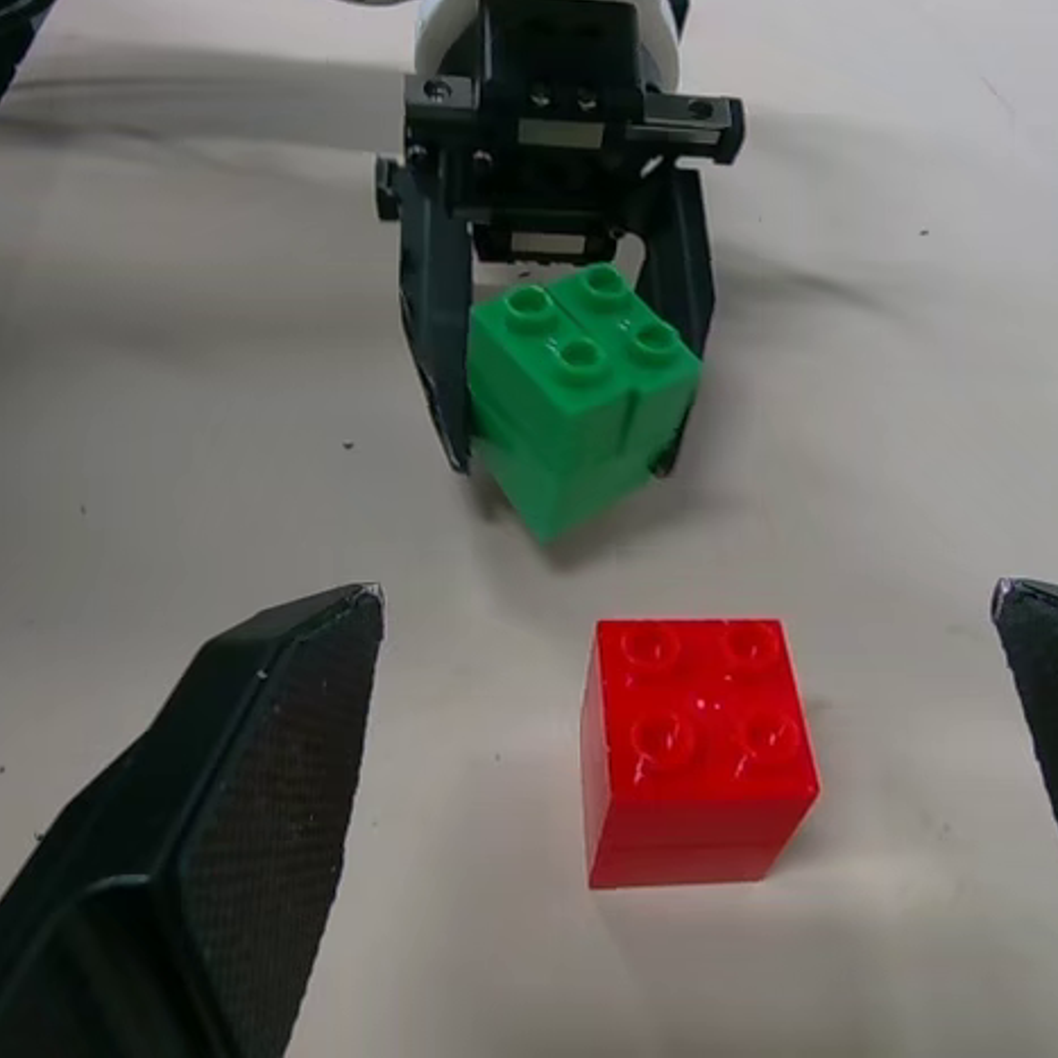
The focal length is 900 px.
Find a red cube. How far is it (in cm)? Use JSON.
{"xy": [698, 751], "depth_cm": 13.4}
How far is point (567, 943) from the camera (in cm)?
14.5
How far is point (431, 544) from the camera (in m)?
0.193
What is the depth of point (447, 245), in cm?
19.1
